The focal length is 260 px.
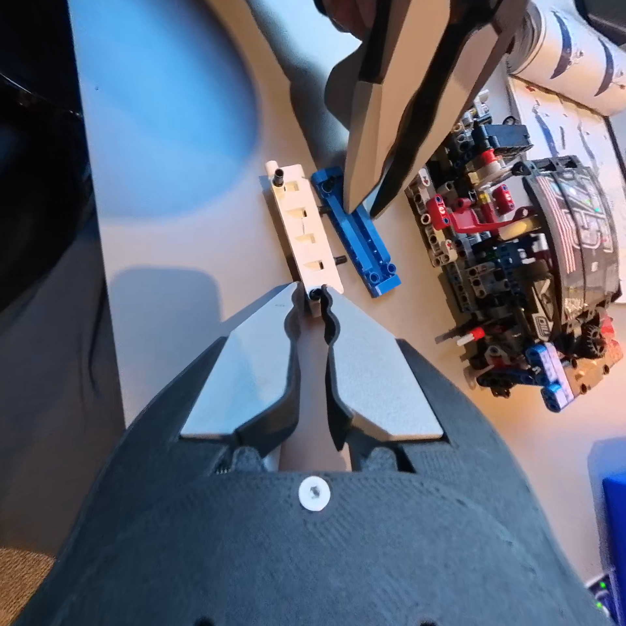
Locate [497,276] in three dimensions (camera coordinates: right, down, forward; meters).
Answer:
(0.138, -0.027, 0.196)

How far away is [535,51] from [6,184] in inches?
17.15

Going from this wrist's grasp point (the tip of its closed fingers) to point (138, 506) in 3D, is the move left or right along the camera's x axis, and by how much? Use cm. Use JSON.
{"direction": "left", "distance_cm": 3.3}

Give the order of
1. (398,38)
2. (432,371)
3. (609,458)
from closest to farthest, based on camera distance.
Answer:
(432,371) < (398,38) < (609,458)

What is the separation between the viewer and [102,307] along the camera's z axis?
13.5 cm

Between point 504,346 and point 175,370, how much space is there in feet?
0.683

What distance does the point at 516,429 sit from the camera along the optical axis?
0.202 meters

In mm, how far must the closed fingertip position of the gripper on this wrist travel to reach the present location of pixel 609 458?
316

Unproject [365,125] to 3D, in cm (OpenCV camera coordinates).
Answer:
(2.6, -9.2, 12.9)

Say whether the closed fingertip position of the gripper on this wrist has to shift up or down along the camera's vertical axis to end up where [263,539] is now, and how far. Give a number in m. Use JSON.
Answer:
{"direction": "down", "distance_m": 0.052}

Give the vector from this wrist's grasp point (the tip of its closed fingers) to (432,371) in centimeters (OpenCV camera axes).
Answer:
(3.8, 3.2, -7.1)

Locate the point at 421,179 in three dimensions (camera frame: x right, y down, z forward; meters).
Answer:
(0.077, -0.095, 0.187)

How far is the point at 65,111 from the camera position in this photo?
0.138 metres

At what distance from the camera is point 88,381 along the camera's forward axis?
0.459 feet

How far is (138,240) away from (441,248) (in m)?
0.189

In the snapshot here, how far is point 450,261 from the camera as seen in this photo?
193 mm

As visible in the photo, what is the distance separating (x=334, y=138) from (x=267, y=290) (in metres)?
0.123

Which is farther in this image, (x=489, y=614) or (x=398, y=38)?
(x=398, y=38)

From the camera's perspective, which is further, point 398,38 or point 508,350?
point 508,350

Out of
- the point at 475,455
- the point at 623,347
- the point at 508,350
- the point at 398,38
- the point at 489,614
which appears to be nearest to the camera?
the point at 489,614

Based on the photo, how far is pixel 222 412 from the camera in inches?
2.71

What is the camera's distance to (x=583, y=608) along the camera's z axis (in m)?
0.041

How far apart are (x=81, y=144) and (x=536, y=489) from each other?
0.372 meters

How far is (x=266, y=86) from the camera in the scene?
172 mm

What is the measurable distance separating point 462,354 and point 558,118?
317 mm

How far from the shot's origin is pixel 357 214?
17.4 cm

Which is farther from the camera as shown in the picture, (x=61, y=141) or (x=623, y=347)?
(x=623, y=347)
